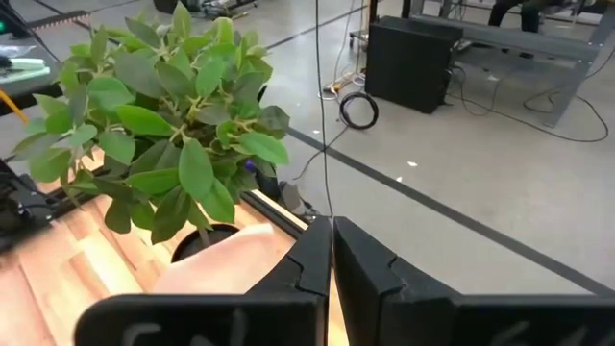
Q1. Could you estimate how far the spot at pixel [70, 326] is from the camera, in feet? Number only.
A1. 1.6

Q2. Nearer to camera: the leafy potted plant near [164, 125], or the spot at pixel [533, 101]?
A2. leafy potted plant near [164, 125]

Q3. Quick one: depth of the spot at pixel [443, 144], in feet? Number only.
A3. 7.3

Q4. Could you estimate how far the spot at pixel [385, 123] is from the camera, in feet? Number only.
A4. 8.0

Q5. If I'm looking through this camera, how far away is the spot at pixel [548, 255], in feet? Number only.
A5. 5.1

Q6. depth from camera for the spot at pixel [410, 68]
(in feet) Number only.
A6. 7.9

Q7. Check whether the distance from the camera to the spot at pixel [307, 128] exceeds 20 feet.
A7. nope

